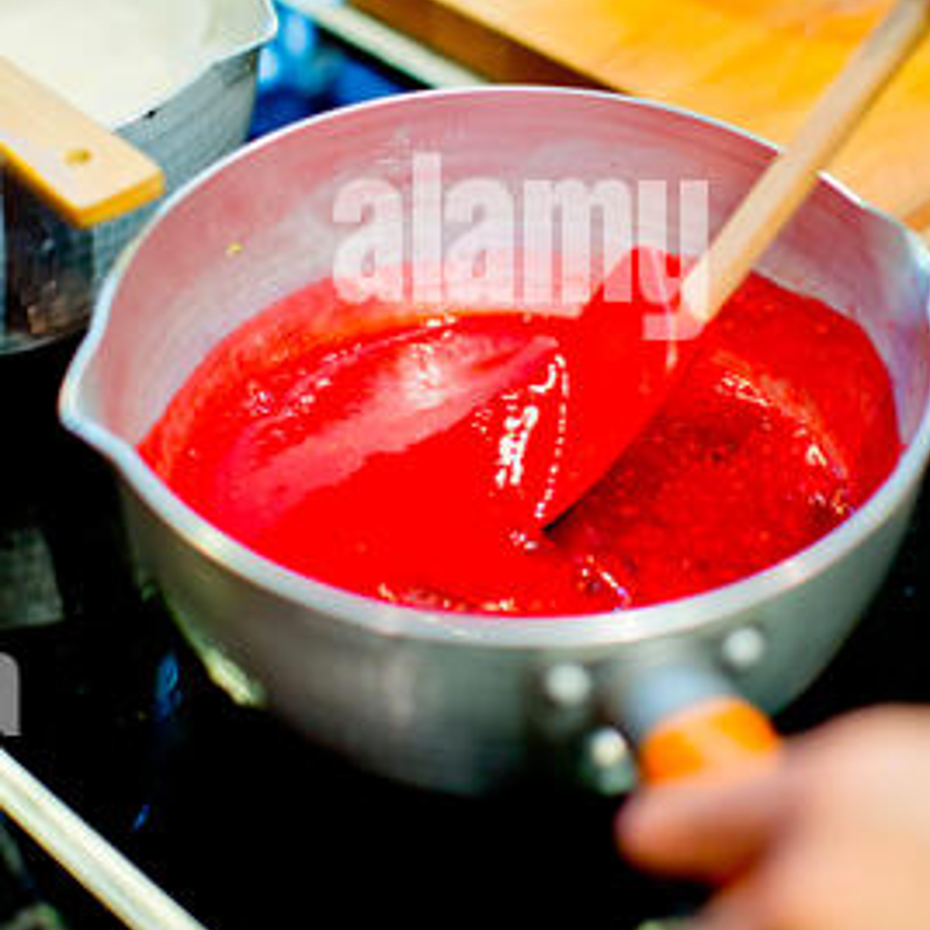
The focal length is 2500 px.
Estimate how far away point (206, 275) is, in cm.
70.4
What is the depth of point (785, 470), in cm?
69.5
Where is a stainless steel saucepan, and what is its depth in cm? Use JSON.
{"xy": [494, 661], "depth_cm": 55.5}
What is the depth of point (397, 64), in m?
0.893
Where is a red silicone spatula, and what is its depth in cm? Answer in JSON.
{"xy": [716, 272], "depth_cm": 66.2}
